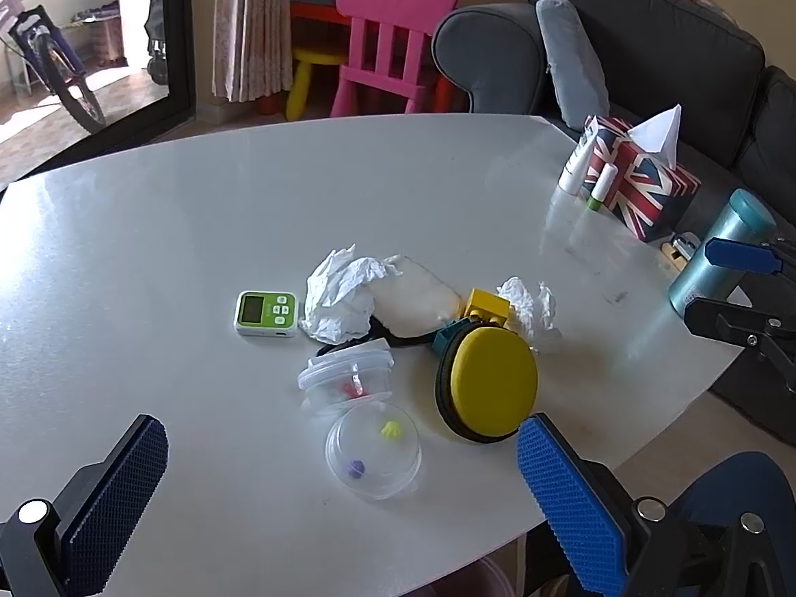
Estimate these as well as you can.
Work out how far the small green timer at (x=267, y=313) is from the white table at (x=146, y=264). Answer in millimeters. No need to be exact. Answer in JSON.

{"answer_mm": 130}

how wide the small green timer is in millimeters? No need to be exact. Answer in JSON.

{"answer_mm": 46}

What is the depth value of the small green timer in millimeters? No need to be exact. Answer in JSON.

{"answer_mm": 311}

